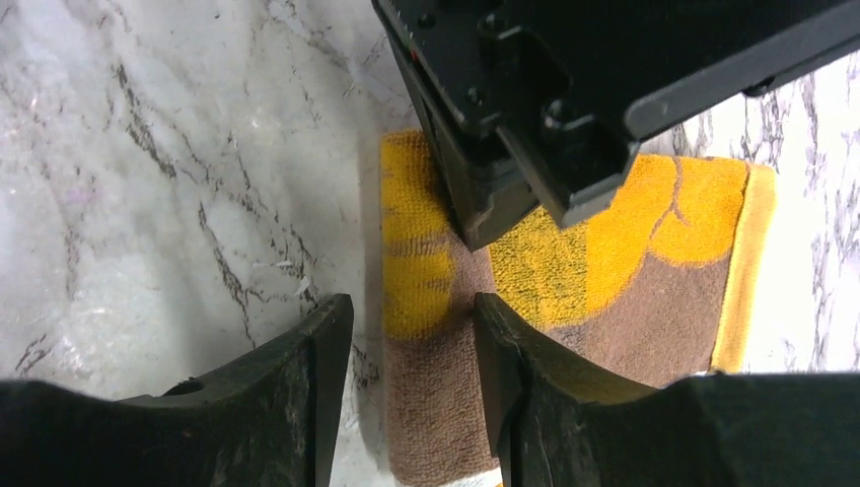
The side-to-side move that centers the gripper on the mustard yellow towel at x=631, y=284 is 4 inches right.
